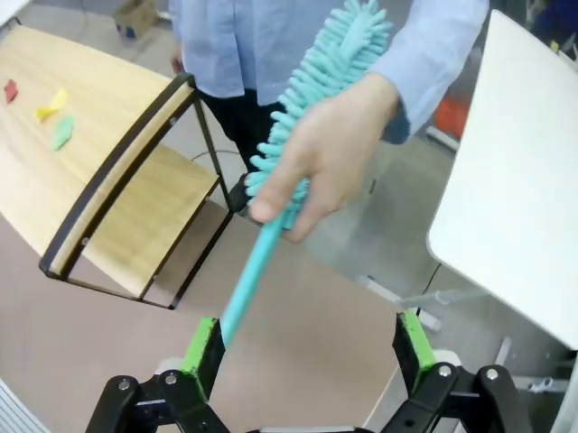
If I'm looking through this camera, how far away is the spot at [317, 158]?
About 22.0 cm
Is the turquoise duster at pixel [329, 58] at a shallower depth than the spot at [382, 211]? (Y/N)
Y
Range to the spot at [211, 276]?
About 56.6 cm
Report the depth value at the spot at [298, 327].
About 52.7 cm
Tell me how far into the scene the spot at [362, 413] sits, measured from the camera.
About 47.3 cm
